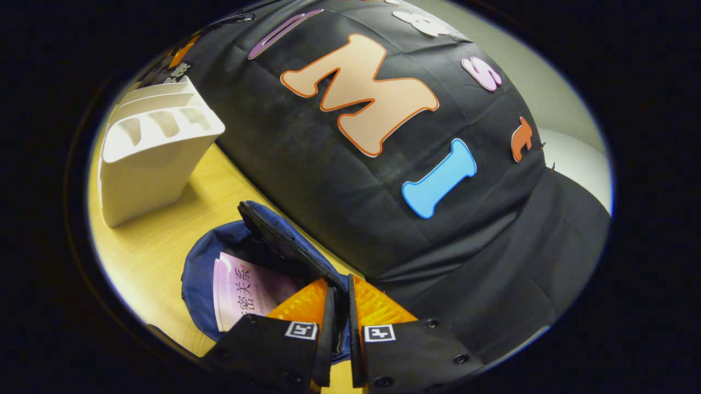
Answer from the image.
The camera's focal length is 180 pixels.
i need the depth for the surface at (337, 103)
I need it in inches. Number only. 15.1
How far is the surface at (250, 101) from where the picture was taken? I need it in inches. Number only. 15.2
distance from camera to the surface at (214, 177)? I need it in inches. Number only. 14.6
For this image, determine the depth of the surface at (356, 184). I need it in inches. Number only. 19.0
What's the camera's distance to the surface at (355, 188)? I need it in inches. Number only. 19.2
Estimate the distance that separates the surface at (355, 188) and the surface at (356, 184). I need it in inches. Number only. 0.5
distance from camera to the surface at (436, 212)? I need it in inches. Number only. 20.7
